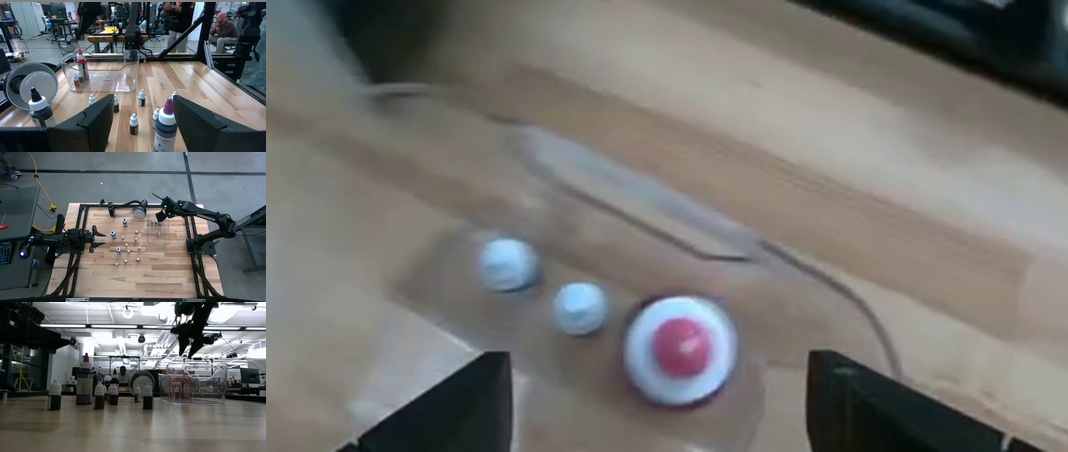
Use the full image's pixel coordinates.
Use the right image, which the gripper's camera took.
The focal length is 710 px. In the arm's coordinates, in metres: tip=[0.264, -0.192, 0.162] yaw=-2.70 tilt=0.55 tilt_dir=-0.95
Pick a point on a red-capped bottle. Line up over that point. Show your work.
Red-capped bottle: pixel (679, 347)
Where the gripper would land: (681, 386)
Offset right in the image ≈ 0.001 m
Offset up in the image ≈ 0.011 m
Image right, in the arm's axes = (cos(yaw), sin(yaw)) = (cos(-2.70), sin(-2.70)) = (-0.904, -0.427)
Image up, in the arm's axes = (-sin(yaw), cos(yaw)) = (0.427, -0.904)
Move = offset right · image right + offset up · image up = 0.001 · (-0.904, -0.427) + 0.011 · (0.427, -0.904) = (0.004, -0.010) m
New position = tip + move = (0.264, -0.192) + (0.004, -0.010) = (0.268, -0.202) m
Length of the move = √(0.004² + (-0.010)²) = 0.011 m
Lined up before the move (within 0.02 m)? 0.011 < 0.02, so yes
